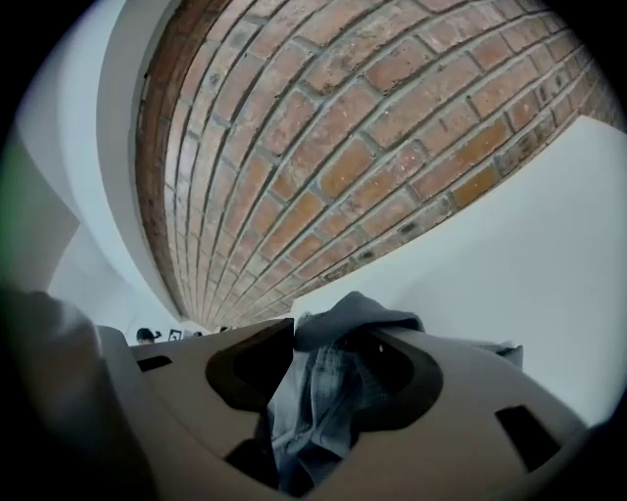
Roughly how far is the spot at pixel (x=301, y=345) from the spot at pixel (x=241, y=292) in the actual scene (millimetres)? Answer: around 604 millimeters
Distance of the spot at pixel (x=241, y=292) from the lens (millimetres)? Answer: around 582 millimeters
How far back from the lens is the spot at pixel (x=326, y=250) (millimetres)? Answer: around 344 millimeters
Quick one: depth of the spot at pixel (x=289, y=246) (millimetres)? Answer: around 354 millimeters
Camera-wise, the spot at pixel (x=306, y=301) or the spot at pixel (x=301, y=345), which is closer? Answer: the spot at pixel (x=301, y=345)
